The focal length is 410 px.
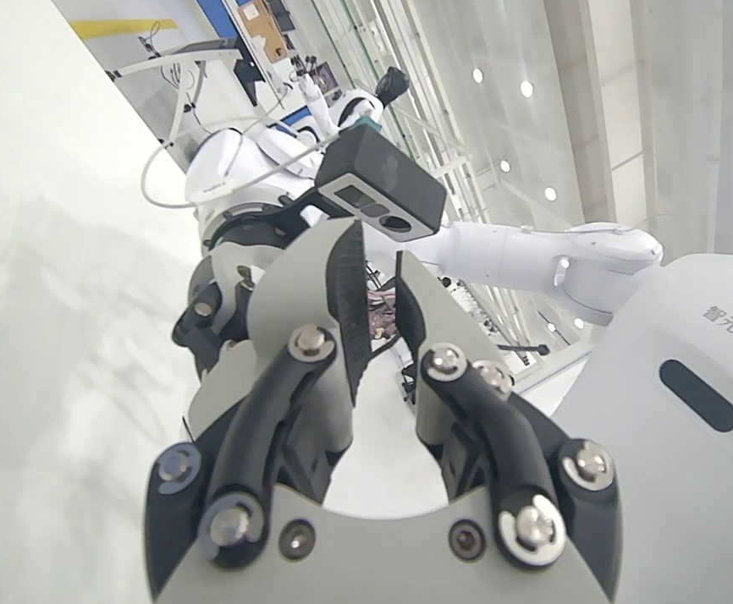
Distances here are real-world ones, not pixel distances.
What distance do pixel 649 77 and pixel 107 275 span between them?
4.415m

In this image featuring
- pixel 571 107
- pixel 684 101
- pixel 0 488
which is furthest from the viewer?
pixel 571 107

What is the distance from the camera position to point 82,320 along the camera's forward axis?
12.56 inches

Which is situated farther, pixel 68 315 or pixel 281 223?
pixel 68 315

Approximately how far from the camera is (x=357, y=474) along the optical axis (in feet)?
8.748

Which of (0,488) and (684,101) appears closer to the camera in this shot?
(0,488)

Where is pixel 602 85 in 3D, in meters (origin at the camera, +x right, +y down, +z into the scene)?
(2.176, -1.986, 3.409)

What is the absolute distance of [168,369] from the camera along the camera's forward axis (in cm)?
39.0

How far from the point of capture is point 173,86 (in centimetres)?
263.5

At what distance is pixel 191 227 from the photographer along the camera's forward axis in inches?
22.28

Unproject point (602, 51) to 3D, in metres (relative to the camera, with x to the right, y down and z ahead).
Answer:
(2.095, -2.221, 3.232)

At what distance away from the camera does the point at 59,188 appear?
35.7 centimetres

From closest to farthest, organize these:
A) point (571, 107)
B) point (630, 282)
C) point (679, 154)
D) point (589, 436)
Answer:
point (589, 436)
point (630, 282)
point (679, 154)
point (571, 107)

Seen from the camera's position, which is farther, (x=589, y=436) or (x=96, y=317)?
(x=589, y=436)

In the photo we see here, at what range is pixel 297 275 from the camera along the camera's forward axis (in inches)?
4.24

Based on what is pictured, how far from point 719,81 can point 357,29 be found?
4133mm

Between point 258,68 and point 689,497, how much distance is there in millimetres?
2187

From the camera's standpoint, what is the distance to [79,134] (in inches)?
16.48

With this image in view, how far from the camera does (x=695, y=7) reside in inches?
98.56

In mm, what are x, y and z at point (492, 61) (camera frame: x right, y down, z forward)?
(1582, -3027, 4716)

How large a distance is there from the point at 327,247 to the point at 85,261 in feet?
1.090

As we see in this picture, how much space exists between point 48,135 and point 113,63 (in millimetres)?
2325

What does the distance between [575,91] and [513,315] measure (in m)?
2.627
